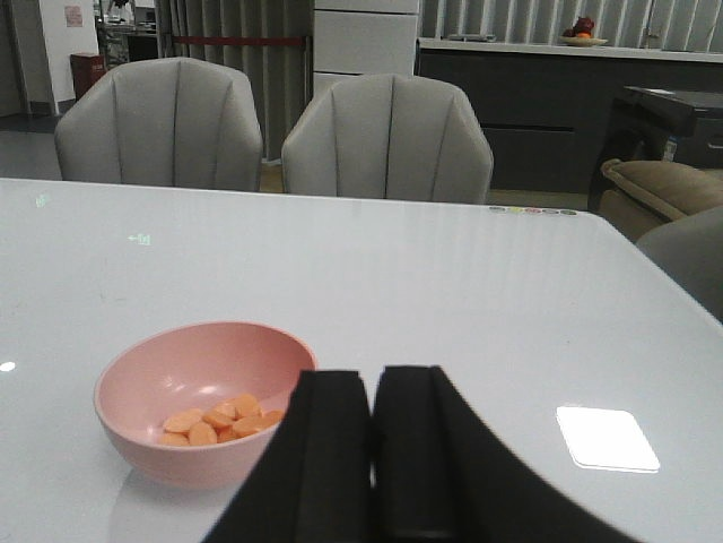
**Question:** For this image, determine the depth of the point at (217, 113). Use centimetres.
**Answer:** 135.0 centimetres

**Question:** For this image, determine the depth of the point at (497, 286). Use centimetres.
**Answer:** 63.2 centimetres

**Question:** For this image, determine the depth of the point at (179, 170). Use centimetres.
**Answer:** 141.2 centimetres

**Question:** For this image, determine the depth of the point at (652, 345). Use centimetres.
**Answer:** 53.0 centimetres

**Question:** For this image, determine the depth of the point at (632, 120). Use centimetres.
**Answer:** 199.8 centimetres

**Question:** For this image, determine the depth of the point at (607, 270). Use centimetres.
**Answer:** 68.7 centimetres

